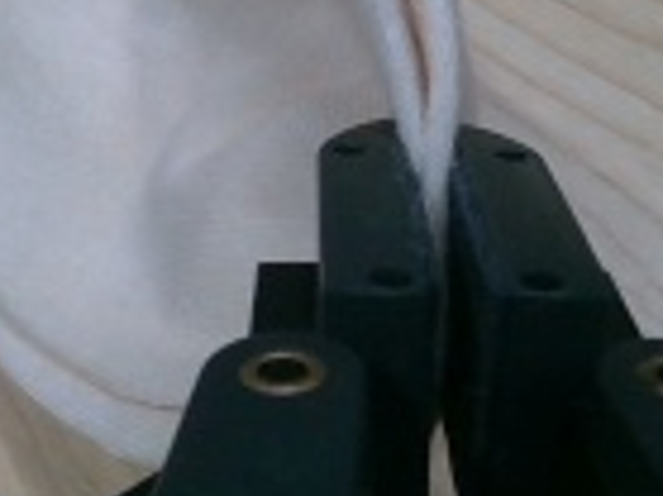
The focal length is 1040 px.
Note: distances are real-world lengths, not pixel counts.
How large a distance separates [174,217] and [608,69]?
0.247 ft

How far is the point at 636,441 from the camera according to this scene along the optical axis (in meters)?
0.066

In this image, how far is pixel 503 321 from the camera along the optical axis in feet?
0.250

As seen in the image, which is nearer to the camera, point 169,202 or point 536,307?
point 536,307

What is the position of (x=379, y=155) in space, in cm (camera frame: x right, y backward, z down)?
(0.5, -9.7, -0.9)

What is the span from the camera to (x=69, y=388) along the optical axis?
0.132 metres

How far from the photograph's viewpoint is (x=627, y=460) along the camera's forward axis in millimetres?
67

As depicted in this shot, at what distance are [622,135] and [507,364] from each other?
0.090 m

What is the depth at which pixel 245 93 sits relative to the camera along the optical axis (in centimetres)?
13.2

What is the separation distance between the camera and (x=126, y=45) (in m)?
0.146

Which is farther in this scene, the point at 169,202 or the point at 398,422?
the point at 169,202

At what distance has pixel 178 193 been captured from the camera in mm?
134

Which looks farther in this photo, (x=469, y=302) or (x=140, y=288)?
(x=140, y=288)

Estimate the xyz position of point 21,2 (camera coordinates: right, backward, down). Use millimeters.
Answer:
(-47, -155, -37)

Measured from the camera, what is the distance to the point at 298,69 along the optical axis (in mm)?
125

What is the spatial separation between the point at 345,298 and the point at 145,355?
5.6cm

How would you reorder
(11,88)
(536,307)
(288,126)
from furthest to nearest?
1. (11,88)
2. (288,126)
3. (536,307)

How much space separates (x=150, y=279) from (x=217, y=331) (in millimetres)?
15

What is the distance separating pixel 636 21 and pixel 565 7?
12 millimetres

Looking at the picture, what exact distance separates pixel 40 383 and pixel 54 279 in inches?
0.55

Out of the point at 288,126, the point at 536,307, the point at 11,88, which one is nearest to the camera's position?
the point at 536,307

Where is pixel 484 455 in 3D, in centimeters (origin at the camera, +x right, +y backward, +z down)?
(1.2, -8.0, 1.6)

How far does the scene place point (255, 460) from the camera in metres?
0.063
